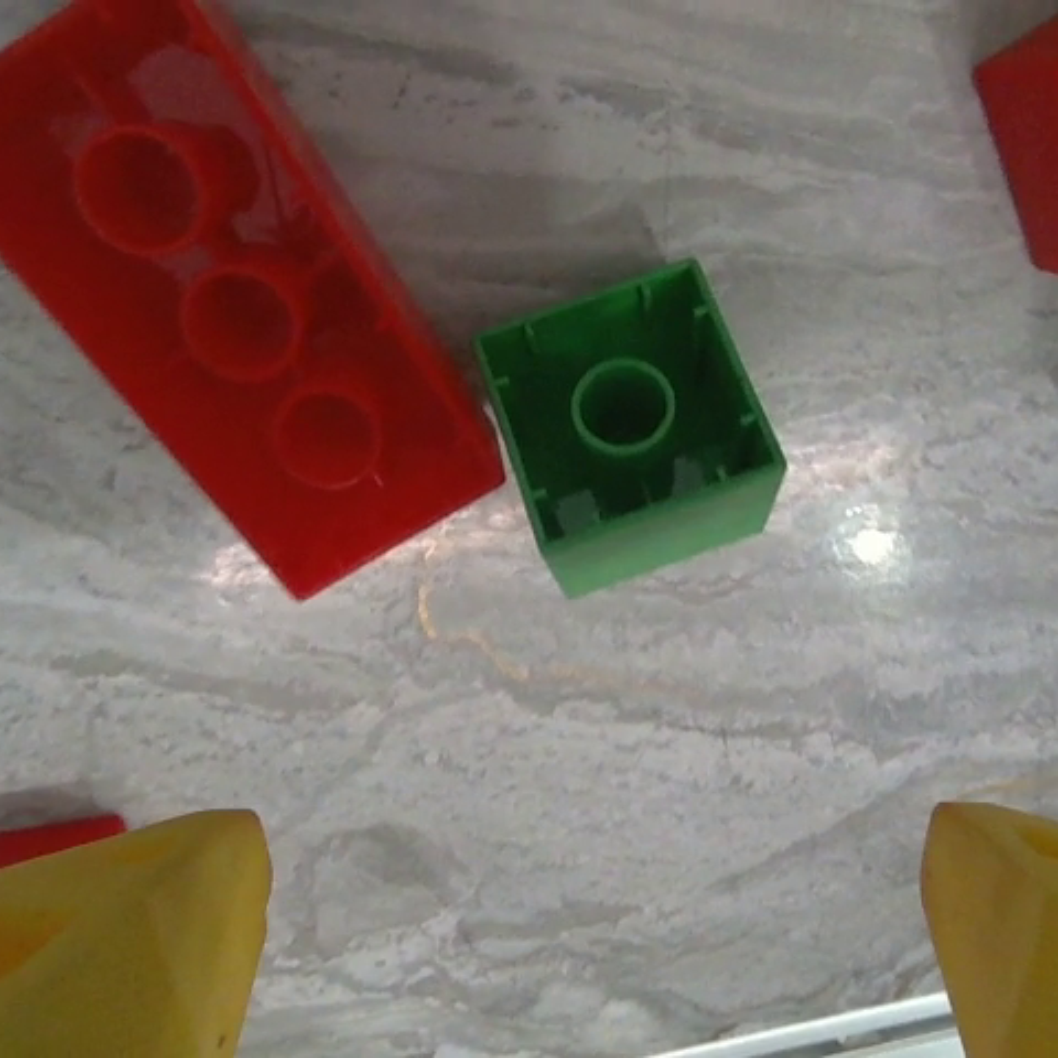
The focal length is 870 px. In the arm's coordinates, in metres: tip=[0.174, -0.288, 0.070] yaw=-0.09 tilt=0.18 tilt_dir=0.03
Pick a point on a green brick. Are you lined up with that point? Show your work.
Green brick: pixel (624, 424)
Where the gripper would land: (530, 605)
Gap right in the image ≈ 0.013 m
Gap up in the image ≈ 0.034 m
Image right, in the arm's axes = (cos(yaw), sin(yaw)) = (cos(-0.09), sin(-0.09)) = (0.996, -0.090)
Image up, in the arm's axes = (-sin(yaw), cos(yaw)) = (0.090, 0.996)
Move = gap right * image right + gap up * image up = 0.013 * (0.996, -0.090) + 0.034 * (0.090, 0.996) = (0.016, 0.033) m
Target = tip + move = (0.174, -0.288) + (0.016, 0.033) = (0.190, -0.255) m
Length of the move = sqrt(0.016^2 + 0.033^2) = 0.037 m
Lined up (within 0.02 m)? 0.037 >= 0.02, so no
